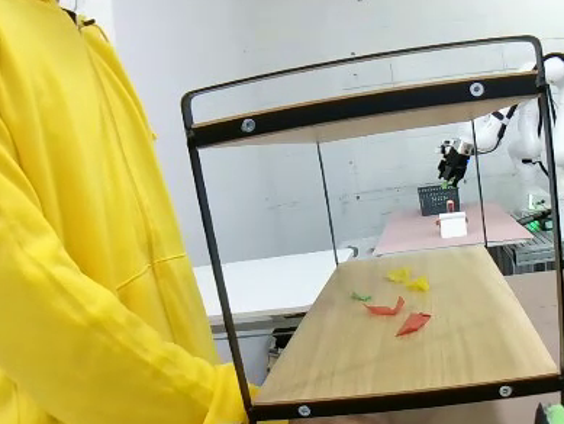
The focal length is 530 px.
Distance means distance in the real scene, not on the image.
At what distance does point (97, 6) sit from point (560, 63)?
175.3 centimetres

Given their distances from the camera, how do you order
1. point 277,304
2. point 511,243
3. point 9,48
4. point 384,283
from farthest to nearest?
point 511,243, point 277,304, point 384,283, point 9,48

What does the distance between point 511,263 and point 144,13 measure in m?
1.909

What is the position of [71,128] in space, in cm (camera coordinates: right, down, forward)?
(-19.5, -7.9, 45.8)

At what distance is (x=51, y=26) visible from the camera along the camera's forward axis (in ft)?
1.628

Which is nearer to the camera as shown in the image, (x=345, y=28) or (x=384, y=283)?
(x=384, y=283)

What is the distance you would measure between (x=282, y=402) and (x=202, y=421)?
0.257ft

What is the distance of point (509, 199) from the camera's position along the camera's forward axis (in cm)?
308.0

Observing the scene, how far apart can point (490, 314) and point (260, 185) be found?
10.252 feet

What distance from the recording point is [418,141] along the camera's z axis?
11.716 ft

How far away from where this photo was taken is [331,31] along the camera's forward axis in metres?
3.609

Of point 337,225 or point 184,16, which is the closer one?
point 184,16

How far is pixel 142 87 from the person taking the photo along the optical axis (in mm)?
2115

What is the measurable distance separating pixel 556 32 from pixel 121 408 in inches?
153.66

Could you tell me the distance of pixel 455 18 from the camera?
3446 millimetres

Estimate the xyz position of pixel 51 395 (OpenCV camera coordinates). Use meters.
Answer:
(-0.172, 0.128, 0.344)

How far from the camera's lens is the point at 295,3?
363.3 centimetres

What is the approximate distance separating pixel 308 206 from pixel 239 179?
0.761 m

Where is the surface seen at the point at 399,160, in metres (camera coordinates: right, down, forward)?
(0.813, -0.369, 3.607)

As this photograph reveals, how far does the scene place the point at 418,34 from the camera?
350.6cm

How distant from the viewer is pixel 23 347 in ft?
1.105

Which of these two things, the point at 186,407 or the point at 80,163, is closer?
the point at 186,407

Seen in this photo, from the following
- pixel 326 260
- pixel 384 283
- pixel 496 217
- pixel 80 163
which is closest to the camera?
pixel 80 163
